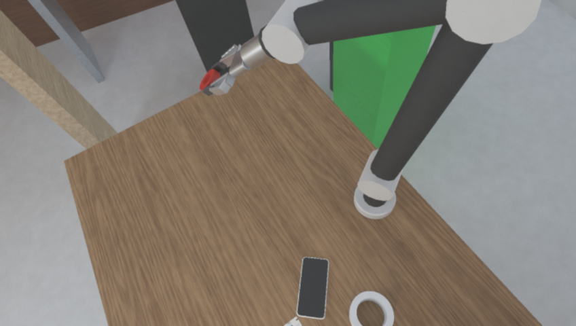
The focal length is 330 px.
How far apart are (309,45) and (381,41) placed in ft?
2.852

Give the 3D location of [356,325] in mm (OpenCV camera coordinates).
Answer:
(173, 409, 835)

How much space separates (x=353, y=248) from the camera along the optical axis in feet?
3.216

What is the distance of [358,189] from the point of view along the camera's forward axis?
103.4cm

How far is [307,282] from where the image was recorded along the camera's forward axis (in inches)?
36.97

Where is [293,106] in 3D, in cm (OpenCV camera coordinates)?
(2.2, -21.5, 127.3)

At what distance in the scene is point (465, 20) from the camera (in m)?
0.405

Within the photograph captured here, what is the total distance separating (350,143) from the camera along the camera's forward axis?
116.2 centimetres

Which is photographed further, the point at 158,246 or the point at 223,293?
the point at 158,246

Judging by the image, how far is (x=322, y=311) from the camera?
897 mm

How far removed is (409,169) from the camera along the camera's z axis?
79.07 inches

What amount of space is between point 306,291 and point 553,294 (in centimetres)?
141.9

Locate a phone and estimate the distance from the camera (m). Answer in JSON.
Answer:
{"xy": [313, 288], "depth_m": 0.929}

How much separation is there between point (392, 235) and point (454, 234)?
0.581 feet

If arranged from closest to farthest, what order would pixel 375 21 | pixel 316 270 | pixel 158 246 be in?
pixel 375 21 < pixel 316 270 < pixel 158 246

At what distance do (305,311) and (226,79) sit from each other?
0.643m

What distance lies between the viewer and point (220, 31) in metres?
2.110

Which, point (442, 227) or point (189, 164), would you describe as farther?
point (189, 164)
